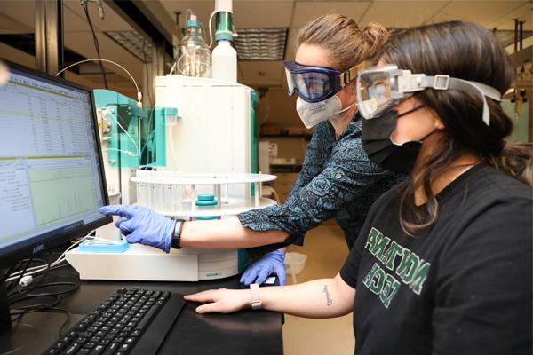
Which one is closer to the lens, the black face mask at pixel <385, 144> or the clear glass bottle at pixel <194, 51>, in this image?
Pretty sure it's the black face mask.
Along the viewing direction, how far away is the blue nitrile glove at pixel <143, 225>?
Roughly 39.1 in from the viewpoint.
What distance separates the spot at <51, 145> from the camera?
About 35.8 in.
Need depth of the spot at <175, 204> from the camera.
Maybe 44.2 in.
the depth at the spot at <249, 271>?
Depth: 42.8 in.
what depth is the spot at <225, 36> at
I'd say 57.6 in.
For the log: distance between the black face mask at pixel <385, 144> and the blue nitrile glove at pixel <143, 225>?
The distance is about 21.6 in.
